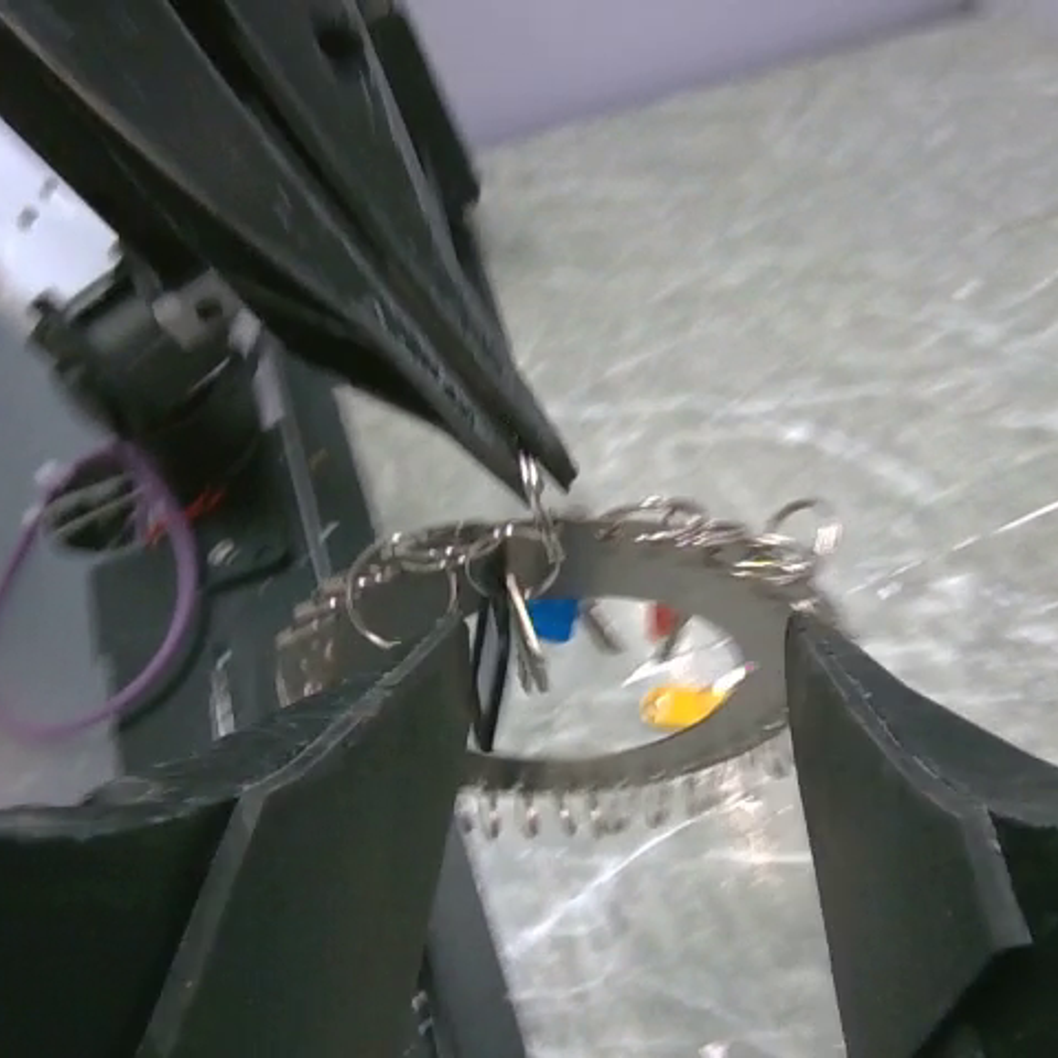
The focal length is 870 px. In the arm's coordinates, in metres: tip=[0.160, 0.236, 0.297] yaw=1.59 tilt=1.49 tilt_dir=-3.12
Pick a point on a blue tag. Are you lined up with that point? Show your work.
Blue tag: pixel (554, 616)
Spot straight below the gripper: (688, 940)
Gap right in the picture ≈ -0.017 m
Gap up in the picture ≈ 0.014 m
Picture right, in the arm's axes = (cos(yaw), sin(yaw)) = (cos(1.59), sin(1.59)) = (-0.019, 1.000)
Picture up, in the arm's axes = (-sin(yaw), cos(yaw)) = (-1.000, -0.019)
Move = gap right × picture right + gap up × picture up = -0.017 × (-0.019, 1.000) + 0.014 × (-1.000, -0.019) = (-0.014, -0.017) m
Target = tip + move = (0.160, 0.236) + (-0.014, -0.017) = (0.146, 0.219) m
Length of the move = √((-0.014)² + (-0.017)²) = 0.022 m
Lined up (within 0.02 m)? 0.022 ≥ 0.02, so no
